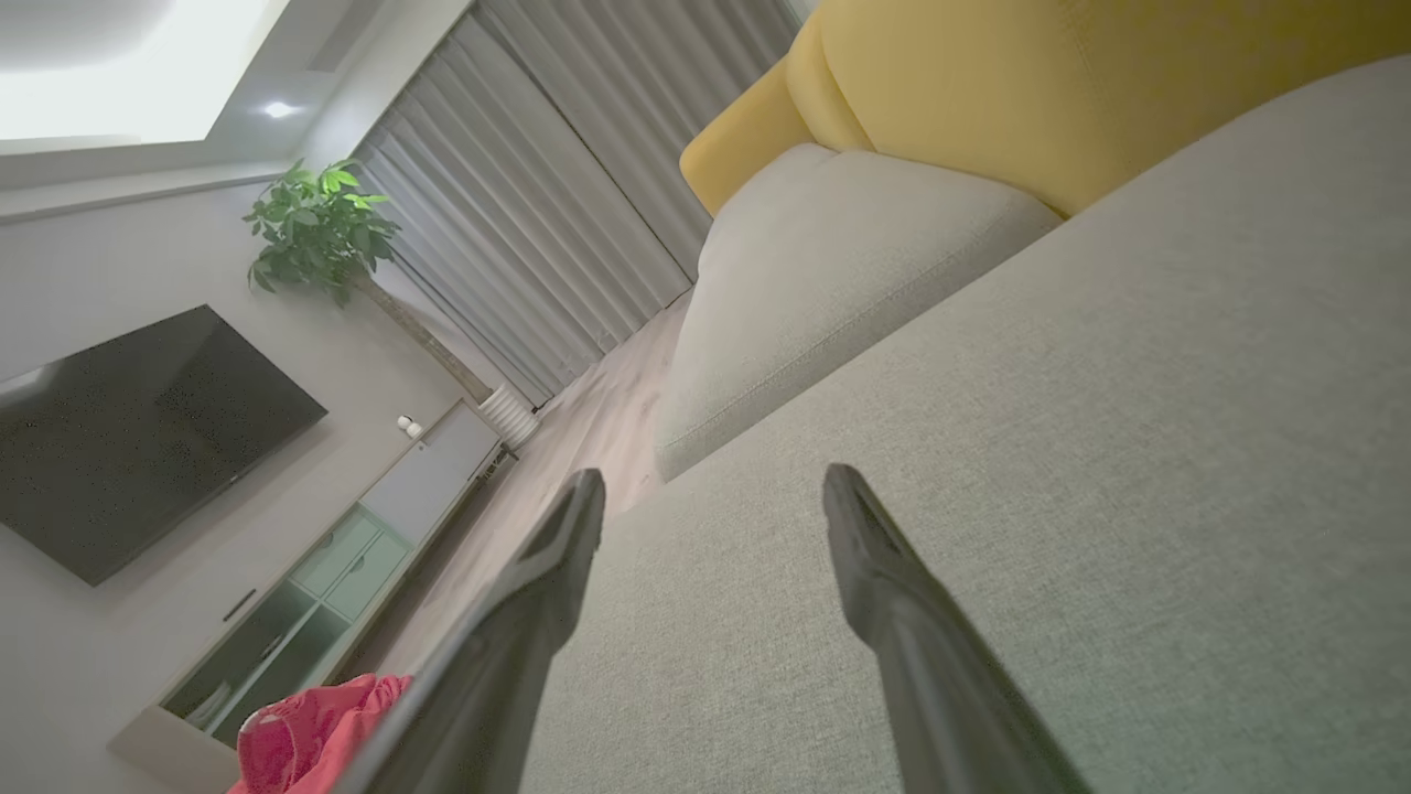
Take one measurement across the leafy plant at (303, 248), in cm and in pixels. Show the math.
True size ~ 75.8 cm
Edge pixels: (262, 288), (360, 193)
Size in the image = sqrt((360 - 262)**2 + (288 - 193)**2) = 136 px
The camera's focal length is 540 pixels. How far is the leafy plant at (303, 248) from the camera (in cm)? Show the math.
Depth = focal length * true size / size in the image = 540 * 75.8 / 136 = 301.0 cm
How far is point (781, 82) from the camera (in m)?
2.440
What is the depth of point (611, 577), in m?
0.419
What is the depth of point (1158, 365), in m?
0.227
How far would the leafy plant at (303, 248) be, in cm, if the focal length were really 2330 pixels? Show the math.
Depth = focal length * true size / size in the image = 2330 * 75.8 / 136 = 1298.6 cm
